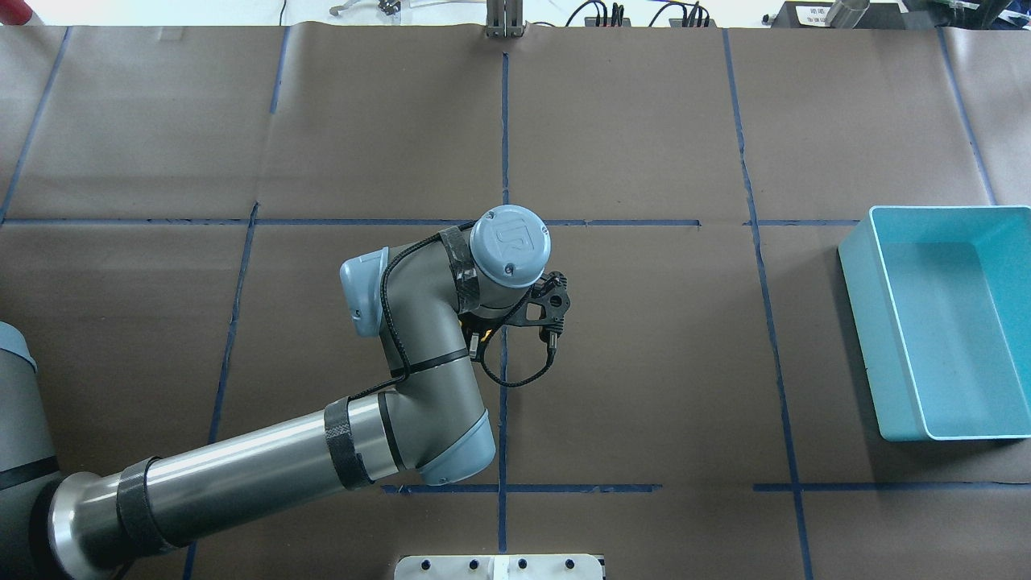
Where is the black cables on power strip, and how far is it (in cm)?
(700, 18), 113.2 cm
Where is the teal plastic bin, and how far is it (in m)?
(940, 296), 0.855 m
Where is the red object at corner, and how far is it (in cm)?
(12, 12), 114.1 cm
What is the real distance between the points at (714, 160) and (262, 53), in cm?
82.1
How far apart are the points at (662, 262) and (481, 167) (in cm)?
33.2
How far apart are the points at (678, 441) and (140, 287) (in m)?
0.826
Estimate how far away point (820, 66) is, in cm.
102.0
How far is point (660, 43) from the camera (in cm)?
102.8
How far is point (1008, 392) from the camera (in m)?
0.805
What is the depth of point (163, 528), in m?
0.453
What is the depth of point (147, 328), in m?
0.828
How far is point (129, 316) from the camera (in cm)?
83.2
